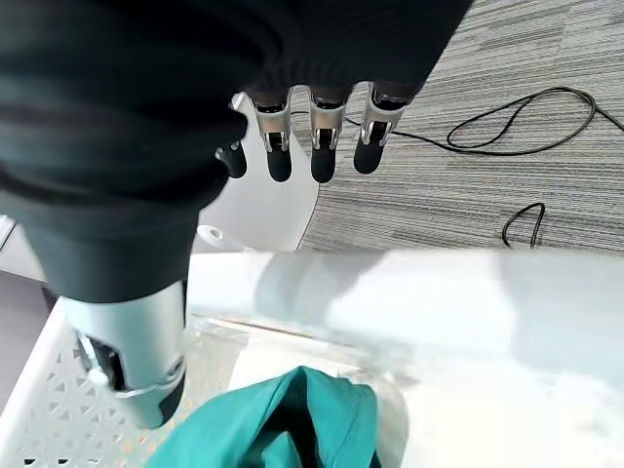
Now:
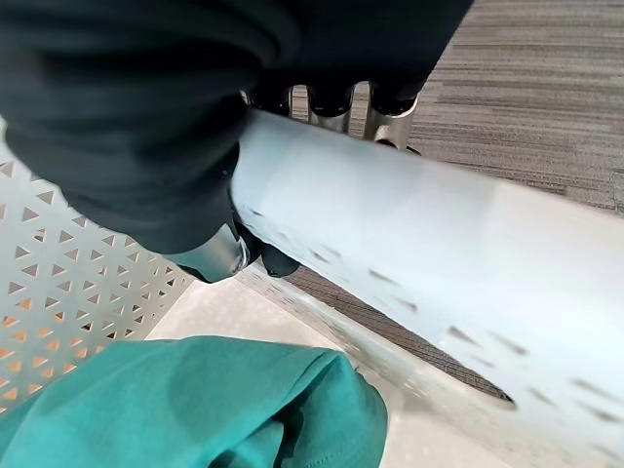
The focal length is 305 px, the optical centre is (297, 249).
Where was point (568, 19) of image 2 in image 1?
out of view
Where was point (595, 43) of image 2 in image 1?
out of view
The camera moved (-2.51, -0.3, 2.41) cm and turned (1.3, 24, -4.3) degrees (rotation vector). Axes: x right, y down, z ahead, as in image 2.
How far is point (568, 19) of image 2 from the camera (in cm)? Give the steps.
Match in image 1: out of view, so can't triangulate
Estimated depth ~ 73.9 cm
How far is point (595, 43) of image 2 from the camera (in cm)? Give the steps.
Match in image 1: out of view, so can't triangulate
Estimated depth ~ 69.2 cm
